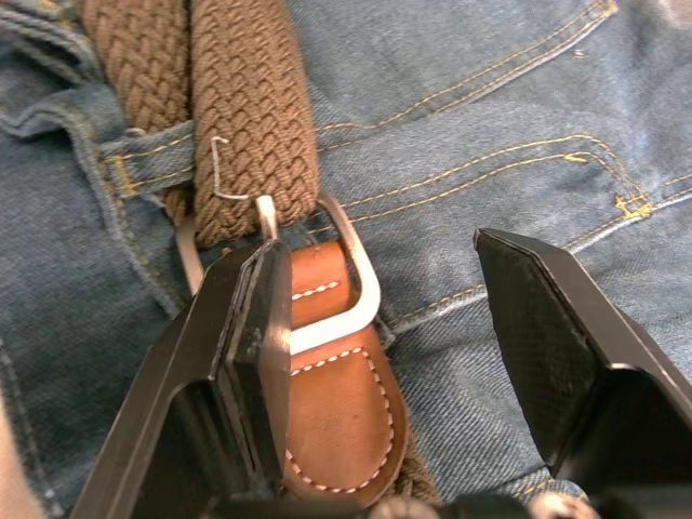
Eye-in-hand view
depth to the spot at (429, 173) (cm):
13.7
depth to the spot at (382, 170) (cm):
13.3
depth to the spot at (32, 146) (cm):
10.3
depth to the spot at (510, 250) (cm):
8.8
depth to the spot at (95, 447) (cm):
8.5
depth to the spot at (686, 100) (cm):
20.5
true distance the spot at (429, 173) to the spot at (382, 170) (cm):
1.6
